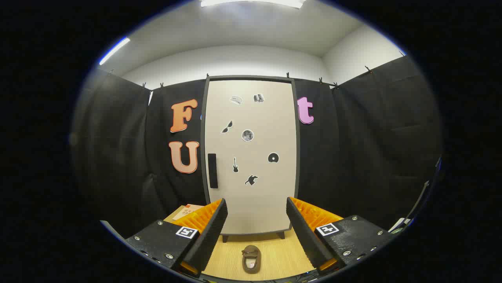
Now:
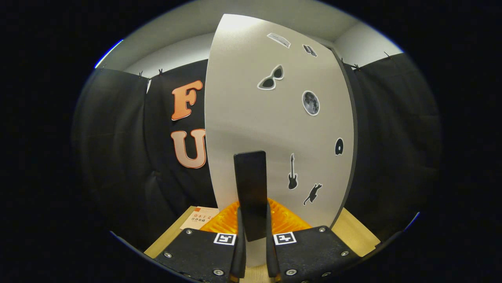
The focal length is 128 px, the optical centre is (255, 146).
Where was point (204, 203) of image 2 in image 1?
[193, 202]
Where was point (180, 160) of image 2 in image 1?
[175, 166]
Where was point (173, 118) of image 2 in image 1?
[172, 130]
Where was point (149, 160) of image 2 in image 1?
[148, 163]
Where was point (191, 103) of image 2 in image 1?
[187, 119]
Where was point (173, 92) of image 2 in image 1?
[172, 107]
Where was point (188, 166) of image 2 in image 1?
[182, 171]
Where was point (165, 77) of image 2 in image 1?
[165, 91]
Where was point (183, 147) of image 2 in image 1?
[179, 155]
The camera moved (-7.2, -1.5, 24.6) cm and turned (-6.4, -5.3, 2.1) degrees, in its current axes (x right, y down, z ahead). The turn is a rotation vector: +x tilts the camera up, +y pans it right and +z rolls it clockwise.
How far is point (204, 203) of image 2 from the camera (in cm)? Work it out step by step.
In image 1: (193, 202)
Lens distortion: too large to triangulate
Depth by eye ≈ 87.5 cm
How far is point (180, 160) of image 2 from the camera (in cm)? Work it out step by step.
In image 1: (175, 166)
Lens distortion: too large to triangulate
Depth by eye ≈ 82.7 cm
